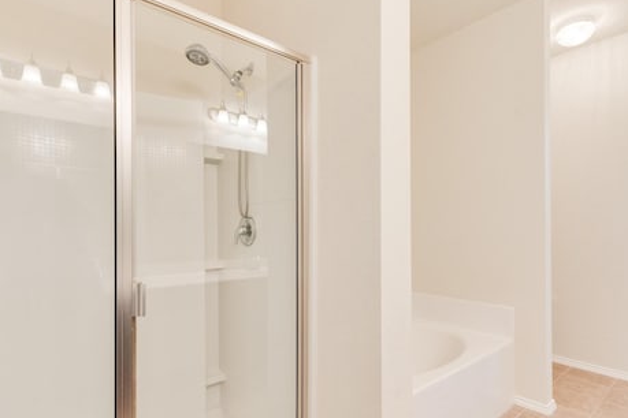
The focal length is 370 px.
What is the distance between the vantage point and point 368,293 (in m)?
1.19

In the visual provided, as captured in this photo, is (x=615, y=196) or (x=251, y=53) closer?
(x=251, y=53)

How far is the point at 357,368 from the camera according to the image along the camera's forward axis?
1216 millimetres

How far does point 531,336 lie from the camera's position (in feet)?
6.96

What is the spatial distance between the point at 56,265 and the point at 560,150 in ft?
10.9

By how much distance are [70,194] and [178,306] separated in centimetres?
68

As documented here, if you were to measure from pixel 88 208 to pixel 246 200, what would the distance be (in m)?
0.63

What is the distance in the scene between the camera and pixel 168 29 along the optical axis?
4.36 feet

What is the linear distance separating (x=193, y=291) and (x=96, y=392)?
0.58 meters

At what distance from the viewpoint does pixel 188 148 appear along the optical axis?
68.3 inches

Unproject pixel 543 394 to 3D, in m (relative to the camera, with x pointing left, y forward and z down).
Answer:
(-1.34, 2.06, 1.08)

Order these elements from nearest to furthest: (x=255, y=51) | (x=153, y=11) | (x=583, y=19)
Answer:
(x=153, y=11) < (x=255, y=51) < (x=583, y=19)

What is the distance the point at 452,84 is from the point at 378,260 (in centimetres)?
194

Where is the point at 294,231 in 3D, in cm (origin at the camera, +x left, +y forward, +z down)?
(8, 146, 9)

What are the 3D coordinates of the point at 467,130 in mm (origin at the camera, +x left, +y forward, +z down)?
(-1032, 2495, -521)

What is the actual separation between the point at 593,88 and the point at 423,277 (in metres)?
1.87

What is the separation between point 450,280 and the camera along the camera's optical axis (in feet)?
8.33

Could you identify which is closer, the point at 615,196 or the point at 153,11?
the point at 153,11

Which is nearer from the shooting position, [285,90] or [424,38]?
[285,90]

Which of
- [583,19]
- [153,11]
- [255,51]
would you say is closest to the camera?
[153,11]

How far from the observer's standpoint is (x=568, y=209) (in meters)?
2.80

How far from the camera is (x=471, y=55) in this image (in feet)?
8.24

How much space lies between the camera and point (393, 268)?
1.18 meters
